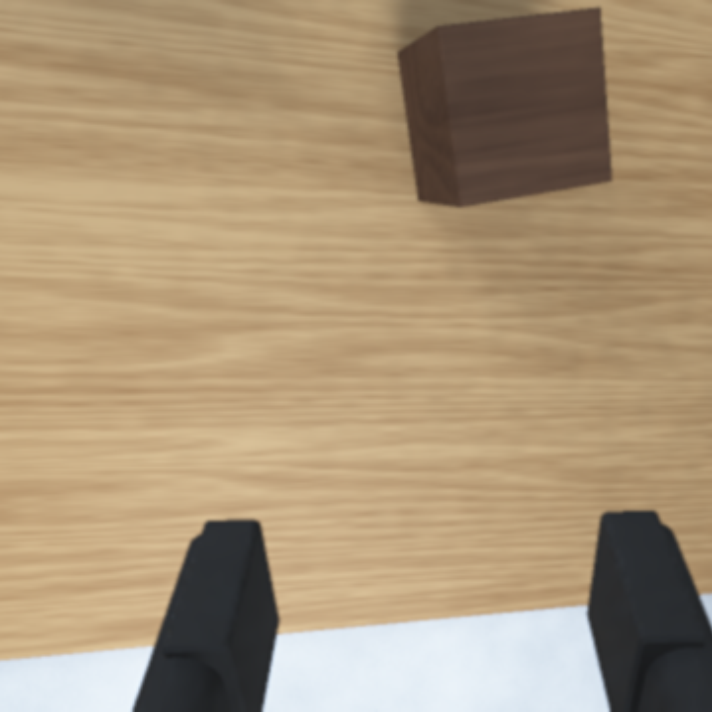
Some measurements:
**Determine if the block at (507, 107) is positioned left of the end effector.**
no

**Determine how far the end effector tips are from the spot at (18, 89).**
0.173 m

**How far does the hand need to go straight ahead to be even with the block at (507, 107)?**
0.116 m

